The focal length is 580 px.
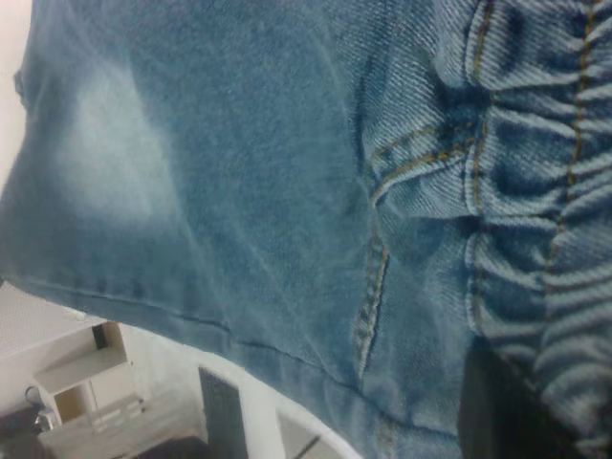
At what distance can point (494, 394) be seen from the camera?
0.337 ft

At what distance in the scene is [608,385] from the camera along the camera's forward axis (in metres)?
0.10

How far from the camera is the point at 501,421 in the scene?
0.308 feet

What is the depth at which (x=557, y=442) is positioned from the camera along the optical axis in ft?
0.29

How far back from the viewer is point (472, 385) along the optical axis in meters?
0.12
